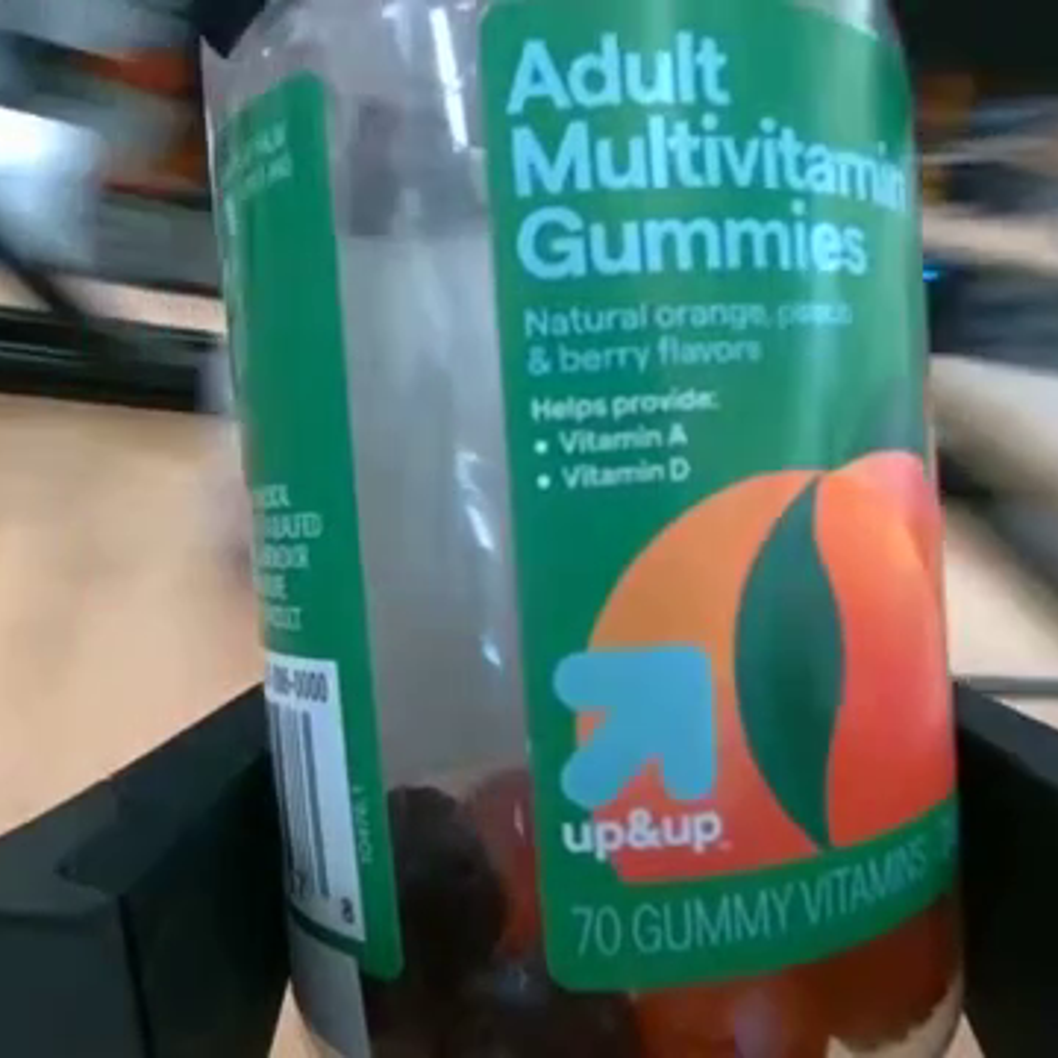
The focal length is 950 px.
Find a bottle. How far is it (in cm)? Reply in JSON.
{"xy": [568, 207], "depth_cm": 6.2}
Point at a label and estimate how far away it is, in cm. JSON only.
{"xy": [706, 189], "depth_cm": 6.3}
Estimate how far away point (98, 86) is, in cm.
248.1
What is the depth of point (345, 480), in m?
0.067
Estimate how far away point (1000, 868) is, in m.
0.078
